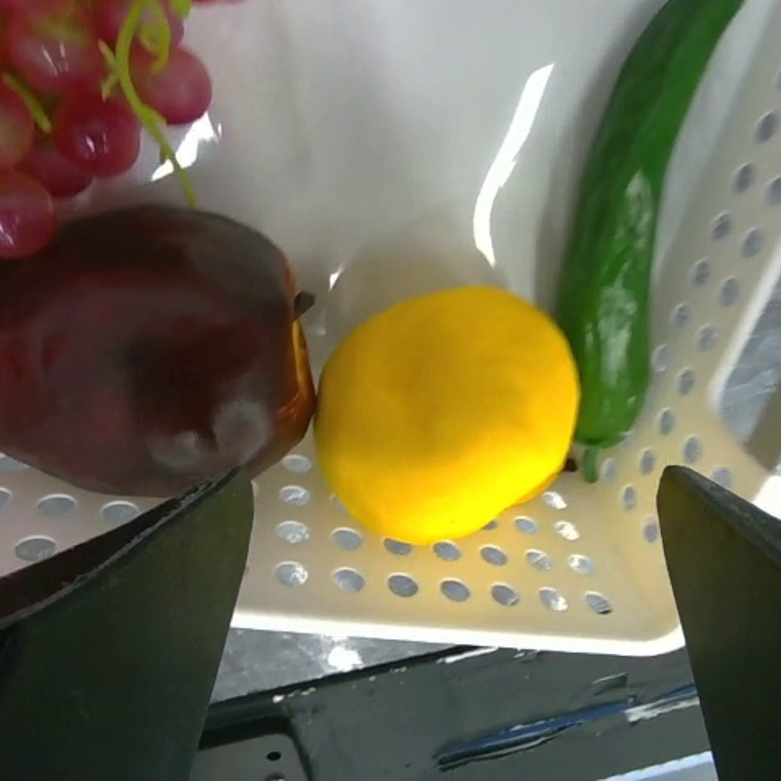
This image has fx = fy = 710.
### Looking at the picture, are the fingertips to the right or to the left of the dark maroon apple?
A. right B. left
A

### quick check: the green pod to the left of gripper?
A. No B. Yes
A

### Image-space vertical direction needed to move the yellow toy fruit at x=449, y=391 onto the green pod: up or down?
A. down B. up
B

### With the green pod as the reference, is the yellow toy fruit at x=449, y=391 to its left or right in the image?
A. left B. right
A

